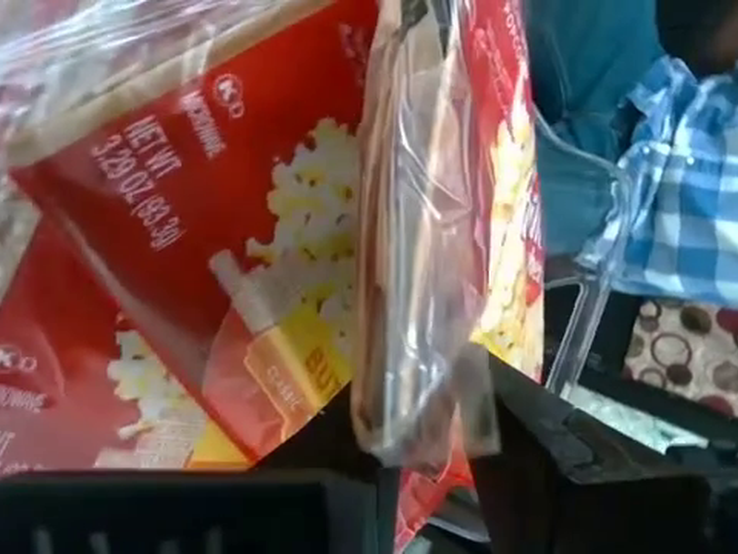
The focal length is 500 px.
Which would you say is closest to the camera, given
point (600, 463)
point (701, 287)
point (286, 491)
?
point (286, 491)

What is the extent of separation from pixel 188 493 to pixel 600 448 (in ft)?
0.16

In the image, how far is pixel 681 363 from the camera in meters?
1.68

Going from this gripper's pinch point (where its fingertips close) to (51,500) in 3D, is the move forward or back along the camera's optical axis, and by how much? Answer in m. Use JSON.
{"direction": "back", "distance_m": 0.074}

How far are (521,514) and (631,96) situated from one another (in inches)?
35.54

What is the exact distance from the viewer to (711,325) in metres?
1.60

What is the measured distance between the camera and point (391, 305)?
6.9cm

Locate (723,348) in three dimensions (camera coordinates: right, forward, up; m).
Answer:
(1.158, 1.579, -0.234)

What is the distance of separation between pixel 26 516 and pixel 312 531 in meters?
0.02

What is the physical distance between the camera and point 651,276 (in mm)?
868

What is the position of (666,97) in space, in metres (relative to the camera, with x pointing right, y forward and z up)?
(0.481, 0.788, 0.290)

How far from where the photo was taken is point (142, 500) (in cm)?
3.5

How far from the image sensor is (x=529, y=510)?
2.59 inches

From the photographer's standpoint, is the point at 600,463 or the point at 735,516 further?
the point at 600,463

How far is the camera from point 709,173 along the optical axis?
30.87 inches

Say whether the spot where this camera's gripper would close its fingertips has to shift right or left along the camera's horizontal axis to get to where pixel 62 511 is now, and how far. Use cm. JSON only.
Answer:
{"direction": "left", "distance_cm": 3.5}

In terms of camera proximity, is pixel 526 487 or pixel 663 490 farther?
pixel 526 487

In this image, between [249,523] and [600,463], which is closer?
[249,523]

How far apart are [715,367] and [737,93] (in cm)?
115.1

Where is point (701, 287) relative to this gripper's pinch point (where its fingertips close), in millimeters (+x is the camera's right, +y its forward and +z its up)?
(542, 700, 3)

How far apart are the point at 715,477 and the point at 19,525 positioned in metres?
0.05

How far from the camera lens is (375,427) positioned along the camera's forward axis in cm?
6.7

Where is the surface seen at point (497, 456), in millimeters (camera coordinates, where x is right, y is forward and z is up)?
(20, 77, -28)

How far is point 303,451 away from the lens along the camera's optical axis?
0.06 meters

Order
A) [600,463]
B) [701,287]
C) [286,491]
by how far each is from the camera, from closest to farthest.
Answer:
1. [286,491]
2. [600,463]
3. [701,287]

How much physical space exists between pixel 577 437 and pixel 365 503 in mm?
32

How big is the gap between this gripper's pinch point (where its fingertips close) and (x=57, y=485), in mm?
82
